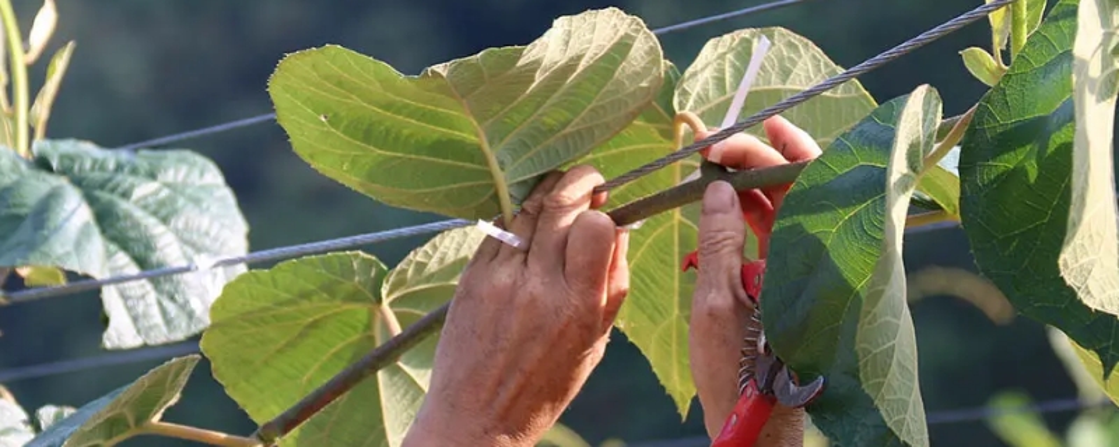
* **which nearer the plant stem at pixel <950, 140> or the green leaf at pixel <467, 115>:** The plant stem.
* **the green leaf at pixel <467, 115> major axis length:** 0.19 metres.
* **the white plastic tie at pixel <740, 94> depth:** 1.27 metres.
